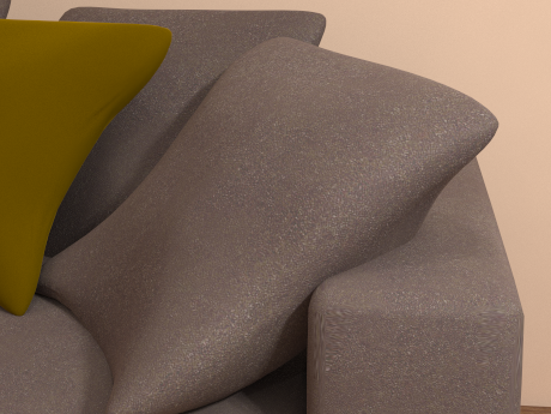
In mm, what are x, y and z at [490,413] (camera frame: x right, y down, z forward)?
(260, 250, 1291)

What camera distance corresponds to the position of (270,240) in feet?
4.42

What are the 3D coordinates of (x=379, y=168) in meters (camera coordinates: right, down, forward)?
(0.13, -0.05, 1.34)

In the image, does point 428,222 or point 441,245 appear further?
point 428,222

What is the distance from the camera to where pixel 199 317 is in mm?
1333

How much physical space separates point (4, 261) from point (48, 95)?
29 centimetres

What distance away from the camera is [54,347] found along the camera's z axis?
5.32 feet

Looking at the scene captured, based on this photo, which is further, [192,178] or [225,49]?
[225,49]

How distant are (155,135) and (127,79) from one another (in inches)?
7.1

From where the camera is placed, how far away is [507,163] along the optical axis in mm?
2666

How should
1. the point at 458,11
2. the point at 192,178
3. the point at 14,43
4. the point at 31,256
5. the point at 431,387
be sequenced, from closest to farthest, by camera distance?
the point at 431,387, the point at 192,178, the point at 31,256, the point at 14,43, the point at 458,11

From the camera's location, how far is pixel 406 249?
148 centimetres

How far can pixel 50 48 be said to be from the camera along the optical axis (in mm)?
1872

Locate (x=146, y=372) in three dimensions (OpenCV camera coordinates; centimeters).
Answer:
(-16, 21, 132)

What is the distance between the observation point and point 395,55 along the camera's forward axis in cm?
264

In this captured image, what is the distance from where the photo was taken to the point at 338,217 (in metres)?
1.32

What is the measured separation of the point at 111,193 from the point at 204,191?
0.53m

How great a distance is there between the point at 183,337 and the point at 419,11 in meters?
1.51

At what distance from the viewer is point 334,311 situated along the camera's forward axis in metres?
1.29

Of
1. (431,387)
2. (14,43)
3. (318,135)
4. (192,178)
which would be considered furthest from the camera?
(14,43)

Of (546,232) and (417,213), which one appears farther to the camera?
(546,232)

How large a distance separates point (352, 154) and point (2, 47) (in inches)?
33.5

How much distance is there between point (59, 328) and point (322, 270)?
1.80 ft
